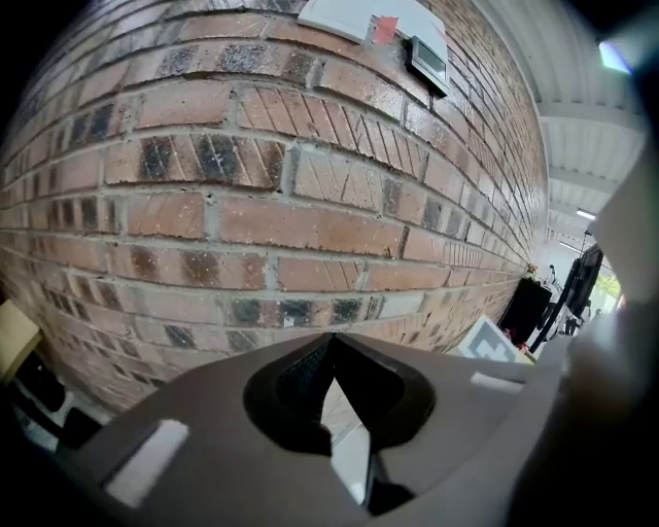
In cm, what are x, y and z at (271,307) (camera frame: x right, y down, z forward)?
(-7.9, 6.1, 19.5)

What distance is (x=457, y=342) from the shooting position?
601 millimetres

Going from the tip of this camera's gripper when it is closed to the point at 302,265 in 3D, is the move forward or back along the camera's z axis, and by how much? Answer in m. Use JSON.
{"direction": "forward", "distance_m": 0.077}

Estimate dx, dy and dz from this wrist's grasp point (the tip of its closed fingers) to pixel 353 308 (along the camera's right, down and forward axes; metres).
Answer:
(0.029, 0.022, 0.133)

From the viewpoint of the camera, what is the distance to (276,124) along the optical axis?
119 millimetres

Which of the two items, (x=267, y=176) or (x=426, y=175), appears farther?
(x=426, y=175)

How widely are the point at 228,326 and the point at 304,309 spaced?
0.112 metres

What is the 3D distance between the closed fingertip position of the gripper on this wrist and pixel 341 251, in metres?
0.109

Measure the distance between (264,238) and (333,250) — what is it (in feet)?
0.272

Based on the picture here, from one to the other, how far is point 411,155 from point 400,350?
0.231 metres

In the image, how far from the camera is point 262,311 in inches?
7.60

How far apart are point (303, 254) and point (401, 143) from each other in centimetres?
19.4

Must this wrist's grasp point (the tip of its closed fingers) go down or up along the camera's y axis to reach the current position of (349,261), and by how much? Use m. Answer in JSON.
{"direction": "up", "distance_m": 0.053}

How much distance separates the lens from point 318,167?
0.149 meters

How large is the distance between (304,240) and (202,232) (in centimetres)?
11.3

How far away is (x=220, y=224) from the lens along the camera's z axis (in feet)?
0.458

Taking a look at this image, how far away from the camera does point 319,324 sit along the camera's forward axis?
0.234 m

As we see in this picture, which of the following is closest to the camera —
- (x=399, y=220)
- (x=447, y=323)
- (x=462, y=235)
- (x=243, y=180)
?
(x=243, y=180)

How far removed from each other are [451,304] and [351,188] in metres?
0.444

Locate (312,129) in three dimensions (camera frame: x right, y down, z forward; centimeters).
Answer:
(-1.8, -13.7, 13.1)

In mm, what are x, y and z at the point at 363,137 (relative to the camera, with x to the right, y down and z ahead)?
(39, -144, 149)

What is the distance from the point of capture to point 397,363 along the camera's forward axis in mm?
62

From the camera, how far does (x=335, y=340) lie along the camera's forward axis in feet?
0.319

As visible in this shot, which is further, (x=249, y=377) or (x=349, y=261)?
(x=349, y=261)

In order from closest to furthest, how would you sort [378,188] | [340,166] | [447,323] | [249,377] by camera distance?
1. [249,377]
2. [340,166]
3. [378,188]
4. [447,323]

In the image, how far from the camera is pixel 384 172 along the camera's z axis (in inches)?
6.83

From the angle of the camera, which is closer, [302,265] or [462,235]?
[302,265]
